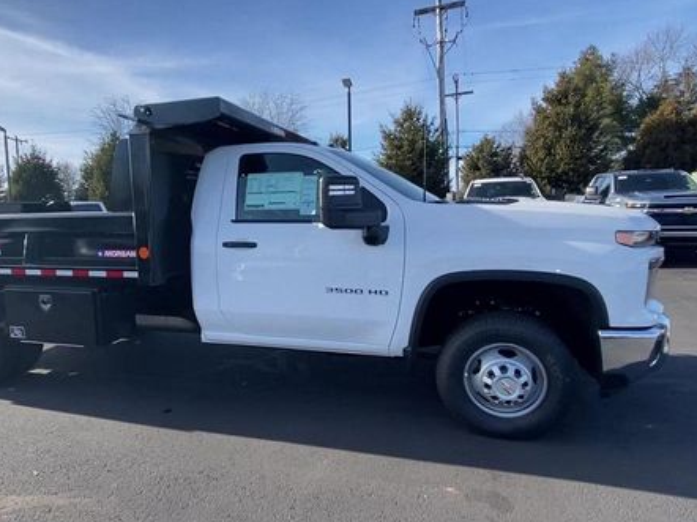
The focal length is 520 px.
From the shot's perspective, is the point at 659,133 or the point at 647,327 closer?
the point at 647,327

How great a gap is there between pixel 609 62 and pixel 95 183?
33.1 m

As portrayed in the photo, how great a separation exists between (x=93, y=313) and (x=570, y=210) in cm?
385

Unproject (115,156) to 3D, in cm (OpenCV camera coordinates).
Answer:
(-211, -94, 457)

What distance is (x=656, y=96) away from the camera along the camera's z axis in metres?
31.9

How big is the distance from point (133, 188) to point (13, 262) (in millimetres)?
1533

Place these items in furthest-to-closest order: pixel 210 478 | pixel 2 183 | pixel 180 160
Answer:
1. pixel 2 183
2. pixel 180 160
3. pixel 210 478

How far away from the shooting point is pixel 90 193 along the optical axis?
32.6 meters

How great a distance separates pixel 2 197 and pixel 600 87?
156 feet

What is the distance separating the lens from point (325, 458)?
3.54 meters

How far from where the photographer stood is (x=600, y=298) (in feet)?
11.9

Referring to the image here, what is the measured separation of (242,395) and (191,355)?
1500mm

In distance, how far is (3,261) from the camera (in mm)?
4571

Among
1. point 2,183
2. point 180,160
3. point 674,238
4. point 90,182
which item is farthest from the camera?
point 2,183

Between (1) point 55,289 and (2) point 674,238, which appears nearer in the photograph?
(1) point 55,289

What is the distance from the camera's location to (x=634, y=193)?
12.2 metres

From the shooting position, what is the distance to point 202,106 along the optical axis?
3.88 metres

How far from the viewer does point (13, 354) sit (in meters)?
4.86

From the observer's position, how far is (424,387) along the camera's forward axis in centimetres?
492

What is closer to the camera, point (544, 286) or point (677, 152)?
point (544, 286)

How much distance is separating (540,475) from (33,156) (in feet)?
151

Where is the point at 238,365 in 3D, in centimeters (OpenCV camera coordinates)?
(-118, 111, 549)

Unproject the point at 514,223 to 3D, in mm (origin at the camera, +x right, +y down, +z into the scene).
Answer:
(1132, -259, 3738)
